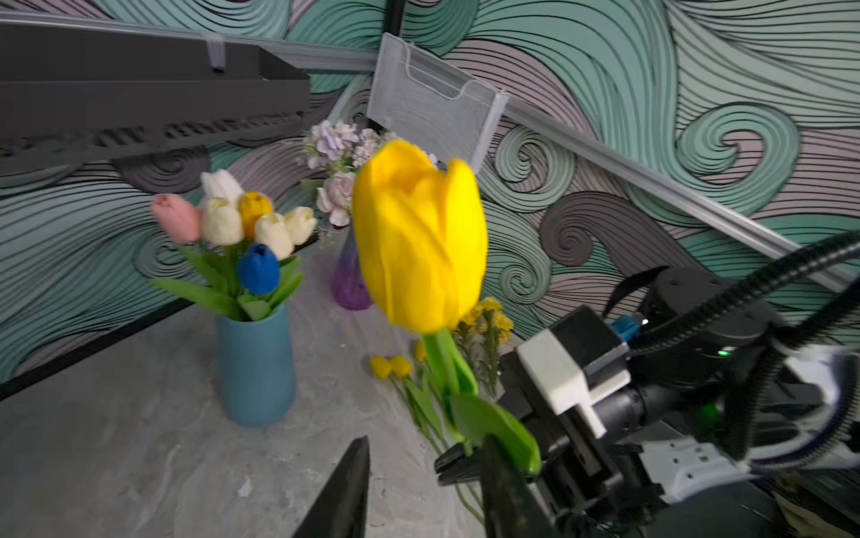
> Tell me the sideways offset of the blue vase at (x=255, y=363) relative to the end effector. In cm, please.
Left by 19.8cm.
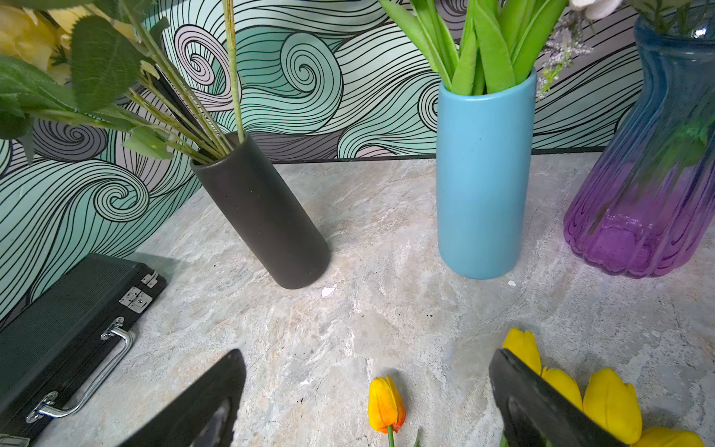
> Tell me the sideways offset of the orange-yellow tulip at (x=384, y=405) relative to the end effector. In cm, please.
Right by 1.8cm.
